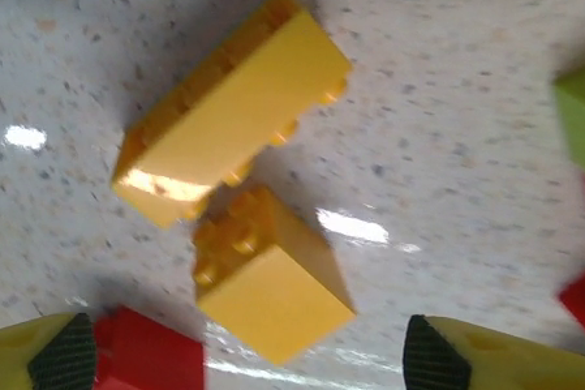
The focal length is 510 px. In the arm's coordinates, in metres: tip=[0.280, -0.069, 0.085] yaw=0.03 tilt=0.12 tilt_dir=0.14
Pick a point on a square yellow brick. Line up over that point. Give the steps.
Square yellow brick: at (271, 275)
Going straight down, the gripper lands at: (221, 159)
Gap right in the picture ≈ 0.011 m
Gap up in the picture ≈ -0.021 m
Picture right, in the arm's axes = (cos(yaw), sin(yaw)) = (cos(0.03), sin(0.03)) = (1.000, 0.030)
Picture up, in the arm's axes = (-sin(yaw), cos(yaw)) = (-0.030, 1.000)
Move = gap right × picture right + gap up × picture up = 0.011 × (1.000, 0.030) + (-0.021) × (-0.030, 1.000) = (0.012, -0.021) m
New position = tip + move = (0.280, -0.069) + (0.012, -0.021) = (0.292, -0.090) m
Distance to move = √(0.012² + (-0.021)²) = 0.024 m
Already lined up (within 0.02 m)? 0.024 ≥ 0.02, so no
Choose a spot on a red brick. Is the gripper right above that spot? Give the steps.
Red brick: at (145, 384)
Going straight down, the gripper lands at: (221, 159)
Gap right in the picture ≈ -0.028 m
Gap up in the picture ≈ -0.066 m
Picture right, in the arm's axes = (cos(yaw), sin(yaw)) = (cos(0.03), sin(0.03)) = (1.000, 0.030)
Picture up, in the arm's axes = (-sin(yaw), cos(yaw)) = (-0.030, 1.000)
Move = gap right × picture right + gap up × picture up = -0.028 × (1.000, 0.030) + (-0.066) × (-0.030, 1.000) = (-0.026, -0.067) m
New position = tip + move = (0.280, -0.069) + (-0.026, -0.067) = (0.254, -0.136) m
Distance to move = √((-0.026)² + (-0.067)²) = 0.072 m
Lined up (within 0.02 m)? 0.072 ≥ 0.02, so no
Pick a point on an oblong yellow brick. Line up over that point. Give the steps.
Oblong yellow brick: at (232, 110)
Going straight down, the gripper lands at: (221, 159)
Gap right in the picture ≈ 0.001 m
Gap up in the picture ≈ 0.029 m
Picture right, in the arm's axes = (cos(yaw), sin(yaw)) = (cos(0.03), sin(0.03)) = (1.000, 0.030)
Picture up, in the arm's axes = (-sin(yaw), cos(yaw)) = (-0.030, 1.000)
Move = gap right × picture right + gap up × picture up = 0.001 × (1.000, 0.030) + 0.029 × (-0.030, 1.000) = (0.000, 0.029) m
New position = tip + move = (0.280, -0.069) + (0.000, 0.029) = (0.280, -0.040) m
Distance to move = √(0.000² + 0.029²) = 0.029 m
Already lined up (within 0.02 m)? 0.029 ≥ 0.02, so no
